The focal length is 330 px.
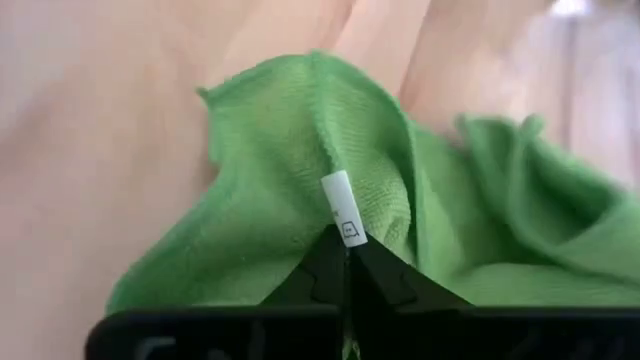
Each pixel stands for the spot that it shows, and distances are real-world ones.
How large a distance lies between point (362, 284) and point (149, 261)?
7.0 centimetres

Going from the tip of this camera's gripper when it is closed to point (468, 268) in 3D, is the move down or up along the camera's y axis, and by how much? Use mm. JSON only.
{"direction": "down", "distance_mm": 25}

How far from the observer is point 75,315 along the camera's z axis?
113 mm

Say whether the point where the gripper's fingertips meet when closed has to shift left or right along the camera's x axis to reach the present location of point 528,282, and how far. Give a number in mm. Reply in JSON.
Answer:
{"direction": "right", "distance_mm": 92}

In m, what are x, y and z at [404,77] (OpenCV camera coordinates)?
(0.054, -0.065, 0.200)

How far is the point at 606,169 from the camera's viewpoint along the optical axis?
0.808 feet

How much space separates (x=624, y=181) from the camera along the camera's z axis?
25.0 cm

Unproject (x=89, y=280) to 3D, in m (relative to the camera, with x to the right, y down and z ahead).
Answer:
(-0.083, 0.036, 0.117)

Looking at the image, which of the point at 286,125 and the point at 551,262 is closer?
the point at 286,125

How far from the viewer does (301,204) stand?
119mm

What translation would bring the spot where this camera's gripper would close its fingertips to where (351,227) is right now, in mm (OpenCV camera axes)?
(-1, -6, -18)

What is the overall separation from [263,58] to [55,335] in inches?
5.69

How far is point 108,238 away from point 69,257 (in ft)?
0.044

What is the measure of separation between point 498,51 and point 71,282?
291 mm

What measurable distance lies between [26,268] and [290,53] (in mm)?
147

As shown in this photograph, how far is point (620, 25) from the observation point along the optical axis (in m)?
0.325

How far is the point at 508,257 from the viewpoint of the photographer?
0.572 feet

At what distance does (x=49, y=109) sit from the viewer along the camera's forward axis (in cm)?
12.8

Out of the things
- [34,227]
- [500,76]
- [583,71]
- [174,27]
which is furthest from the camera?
[583,71]

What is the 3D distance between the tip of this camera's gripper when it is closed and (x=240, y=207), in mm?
40

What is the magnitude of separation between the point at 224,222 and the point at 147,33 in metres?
0.104

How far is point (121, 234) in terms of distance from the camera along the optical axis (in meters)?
0.124

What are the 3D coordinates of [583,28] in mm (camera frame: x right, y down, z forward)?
(247, -143, 298)

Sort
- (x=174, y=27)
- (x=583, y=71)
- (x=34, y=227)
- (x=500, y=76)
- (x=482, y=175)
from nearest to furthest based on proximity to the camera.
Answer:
(x=34, y=227) → (x=174, y=27) → (x=482, y=175) → (x=500, y=76) → (x=583, y=71)

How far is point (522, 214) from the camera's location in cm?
17.1

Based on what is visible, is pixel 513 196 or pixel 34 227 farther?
pixel 513 196

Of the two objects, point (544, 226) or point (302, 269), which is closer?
point (302, 269)
